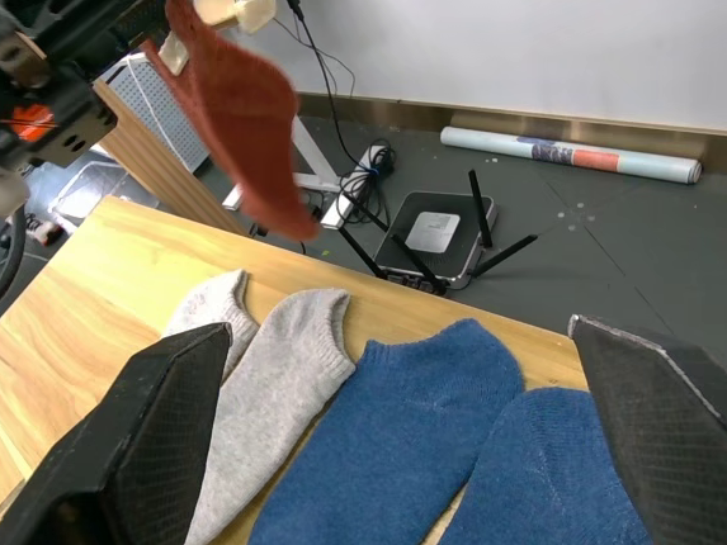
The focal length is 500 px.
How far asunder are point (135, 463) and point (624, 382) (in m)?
0.077

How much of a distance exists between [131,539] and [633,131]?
1170 mm

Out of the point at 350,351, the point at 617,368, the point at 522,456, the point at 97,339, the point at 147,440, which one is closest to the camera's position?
the point at 147,440

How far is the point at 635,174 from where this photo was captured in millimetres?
1057

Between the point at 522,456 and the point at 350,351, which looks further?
the point at 350,351

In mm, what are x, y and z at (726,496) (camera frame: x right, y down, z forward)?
(45, 28, 60)

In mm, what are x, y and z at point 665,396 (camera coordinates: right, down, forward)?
(44, 18, 72)

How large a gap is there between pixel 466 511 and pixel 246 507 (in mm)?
136

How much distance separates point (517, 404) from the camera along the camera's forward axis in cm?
25.1

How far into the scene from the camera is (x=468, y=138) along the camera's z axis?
129.0cm

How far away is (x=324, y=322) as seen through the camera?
0.333 meters

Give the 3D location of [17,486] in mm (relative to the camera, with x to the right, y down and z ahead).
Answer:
(-281, 173, 391)

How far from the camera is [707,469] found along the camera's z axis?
2.51 inches

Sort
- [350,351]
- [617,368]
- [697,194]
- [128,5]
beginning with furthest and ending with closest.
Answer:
1. [697,194]
2. [350,351]
3. [128,5]
4. [617,368]

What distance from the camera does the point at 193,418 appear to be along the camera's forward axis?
0.082m

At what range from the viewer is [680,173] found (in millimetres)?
993

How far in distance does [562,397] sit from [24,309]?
0.561 meters

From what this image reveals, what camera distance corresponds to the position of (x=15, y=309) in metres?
0.550

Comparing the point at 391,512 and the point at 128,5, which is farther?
the point at 391,512

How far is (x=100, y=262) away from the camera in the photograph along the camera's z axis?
523mm

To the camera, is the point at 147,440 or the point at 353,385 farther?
the point at 353,385

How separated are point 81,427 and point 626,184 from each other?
118.5 cm

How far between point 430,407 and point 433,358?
0.029m
